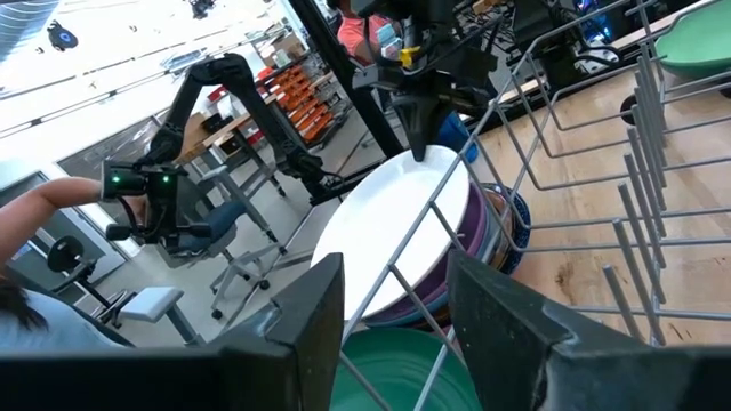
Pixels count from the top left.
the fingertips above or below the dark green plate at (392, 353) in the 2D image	above
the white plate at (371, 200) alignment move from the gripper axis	right 0.1 cm, then down 11.3 cm
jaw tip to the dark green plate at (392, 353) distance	26.9 cm
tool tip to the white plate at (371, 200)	38.6 cm
